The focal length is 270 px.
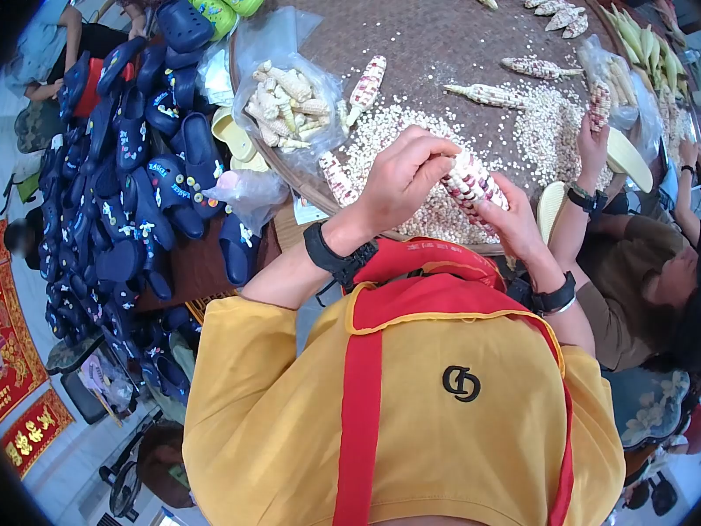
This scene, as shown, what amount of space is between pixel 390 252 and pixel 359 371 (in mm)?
278

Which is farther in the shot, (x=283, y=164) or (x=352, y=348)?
(x=283, y=164)

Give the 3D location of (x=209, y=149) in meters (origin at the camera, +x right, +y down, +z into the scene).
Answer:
(-0.365, -0.286, 0.574)

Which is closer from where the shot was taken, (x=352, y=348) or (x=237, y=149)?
(x=352, y=348)

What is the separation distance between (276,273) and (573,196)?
1.916ft

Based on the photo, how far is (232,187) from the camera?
416 millimetres

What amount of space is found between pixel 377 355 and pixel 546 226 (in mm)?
553

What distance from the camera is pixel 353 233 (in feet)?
0.88

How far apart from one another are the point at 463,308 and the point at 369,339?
0.08 m

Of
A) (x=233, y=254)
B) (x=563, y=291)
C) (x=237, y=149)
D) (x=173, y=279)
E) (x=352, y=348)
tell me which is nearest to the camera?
(x=352, y=348)

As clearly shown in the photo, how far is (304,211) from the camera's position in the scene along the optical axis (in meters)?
0.67

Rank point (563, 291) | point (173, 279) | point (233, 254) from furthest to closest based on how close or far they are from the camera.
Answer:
point (173, 279), point (233, 254), point (563, 291)

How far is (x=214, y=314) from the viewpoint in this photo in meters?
0.27

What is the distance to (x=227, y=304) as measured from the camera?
0.28 metres

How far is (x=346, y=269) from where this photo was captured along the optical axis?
32.7 centimetres

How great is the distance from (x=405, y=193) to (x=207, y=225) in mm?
674

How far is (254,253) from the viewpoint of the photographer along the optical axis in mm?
679

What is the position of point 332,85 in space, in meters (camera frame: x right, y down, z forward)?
(-0.048, -0.413, 0.526)

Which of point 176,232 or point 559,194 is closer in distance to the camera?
point 559,194

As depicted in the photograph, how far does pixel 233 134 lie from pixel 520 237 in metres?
0.69

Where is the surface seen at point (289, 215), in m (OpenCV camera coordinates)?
(-0.161, -0.123, 0.682)

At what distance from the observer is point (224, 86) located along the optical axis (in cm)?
55.7

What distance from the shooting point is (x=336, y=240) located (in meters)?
0.27
